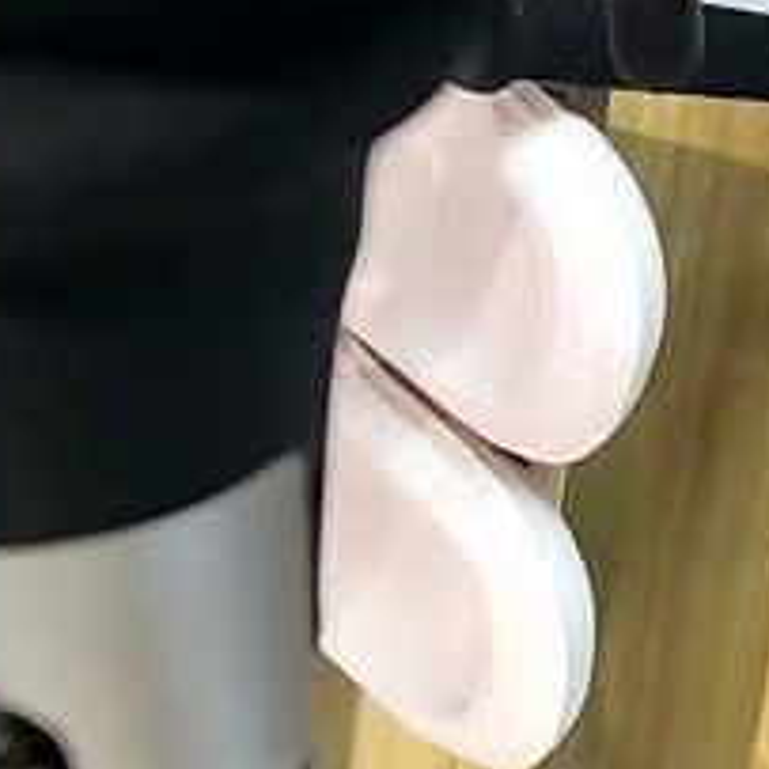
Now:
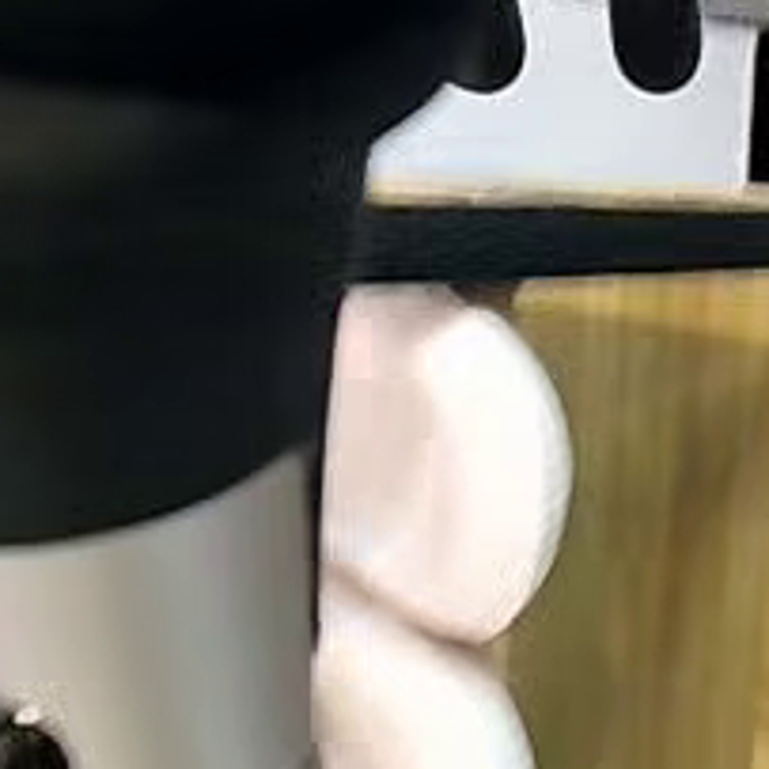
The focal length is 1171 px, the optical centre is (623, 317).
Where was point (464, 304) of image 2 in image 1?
[555, 109]
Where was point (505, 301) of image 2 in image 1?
[596, 110]
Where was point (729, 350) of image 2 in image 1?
out of view
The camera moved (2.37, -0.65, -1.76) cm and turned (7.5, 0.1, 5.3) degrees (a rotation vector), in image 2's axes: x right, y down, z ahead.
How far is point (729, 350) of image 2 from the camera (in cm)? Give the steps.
Same point in image 1: out of view, so can't triangulate
Depth by eye: about 48.4 cm
